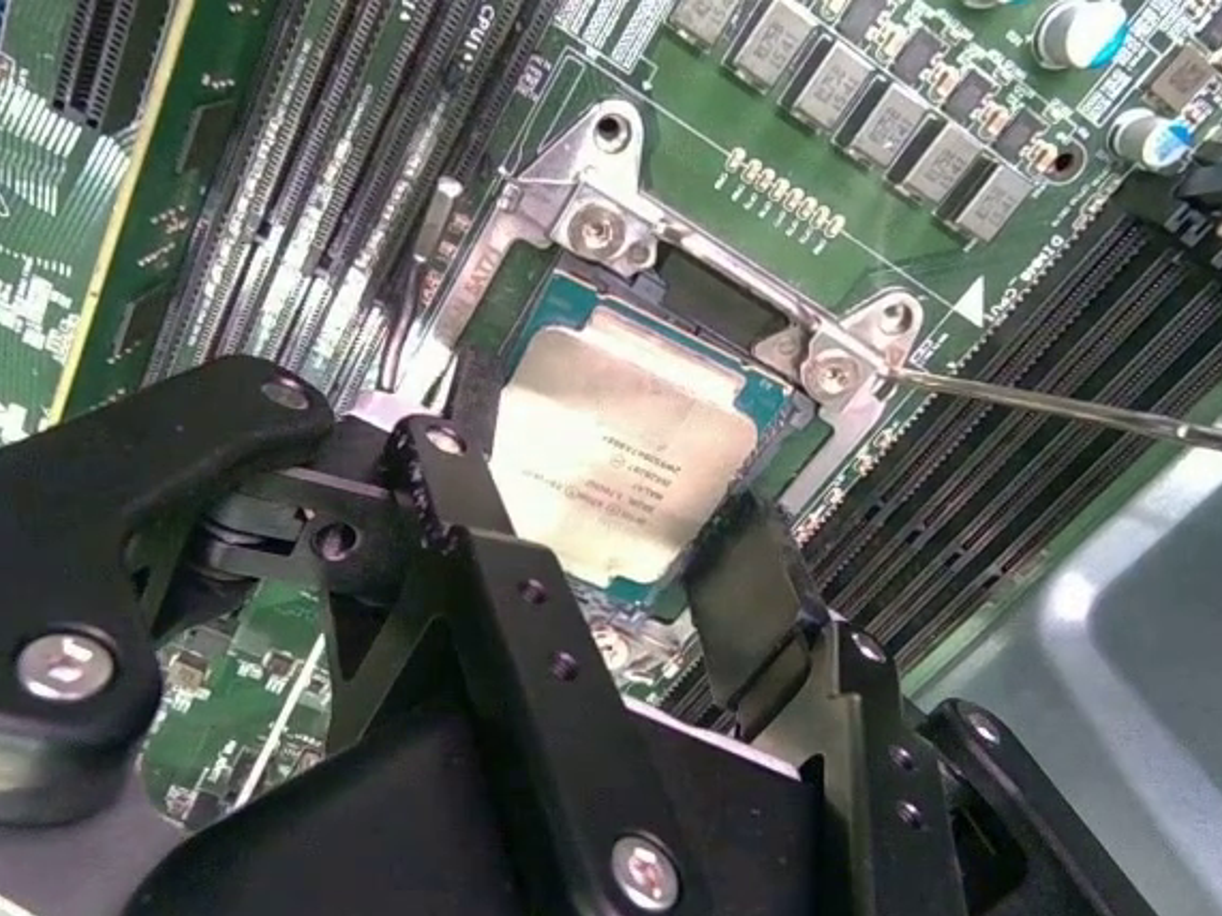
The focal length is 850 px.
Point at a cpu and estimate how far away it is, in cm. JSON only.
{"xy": [625, 452], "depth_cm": 14.4}
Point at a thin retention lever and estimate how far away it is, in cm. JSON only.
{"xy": [1075, 407], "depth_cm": 14.6}
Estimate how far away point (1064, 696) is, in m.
0.157
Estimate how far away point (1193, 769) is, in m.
0.133
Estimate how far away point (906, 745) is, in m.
0.096
